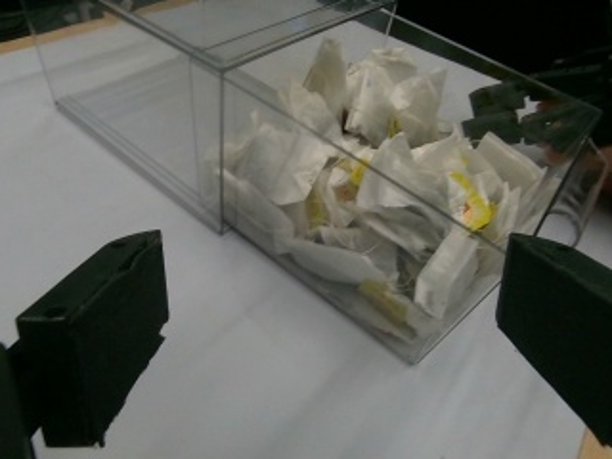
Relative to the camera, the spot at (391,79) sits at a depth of 11 inches.
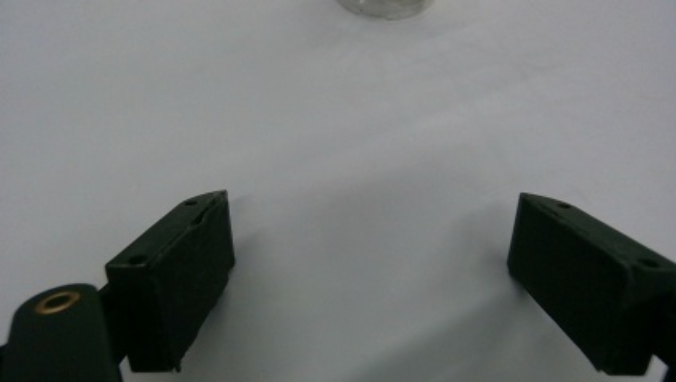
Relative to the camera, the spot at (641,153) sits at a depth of 5 inches.
